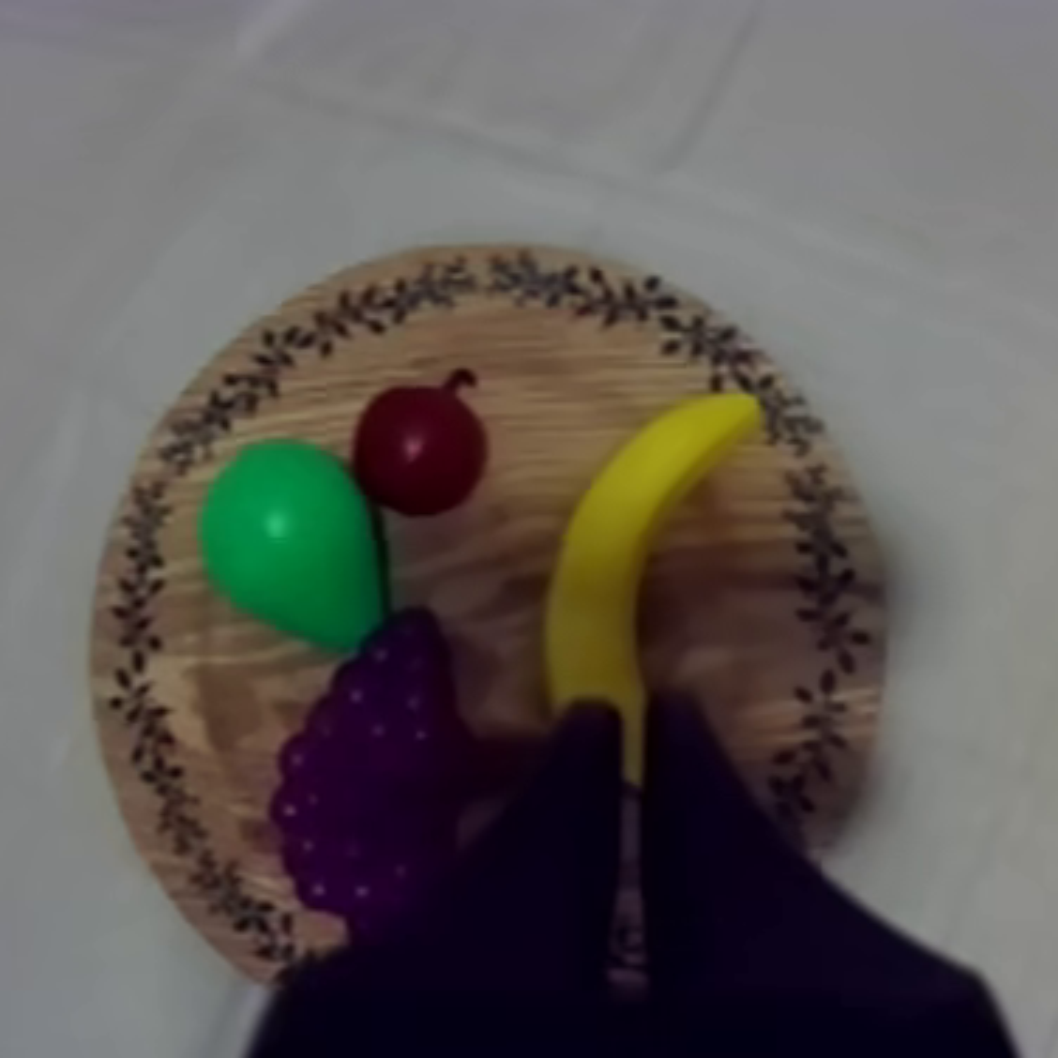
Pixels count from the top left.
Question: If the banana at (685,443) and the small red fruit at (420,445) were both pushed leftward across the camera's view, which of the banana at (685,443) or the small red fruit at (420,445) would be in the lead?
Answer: the small red fruit

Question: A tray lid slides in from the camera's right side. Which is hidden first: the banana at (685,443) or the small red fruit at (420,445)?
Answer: the banana

